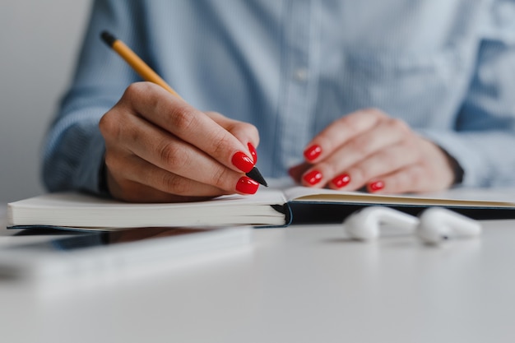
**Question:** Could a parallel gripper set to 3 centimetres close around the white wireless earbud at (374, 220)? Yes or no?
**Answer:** Yes

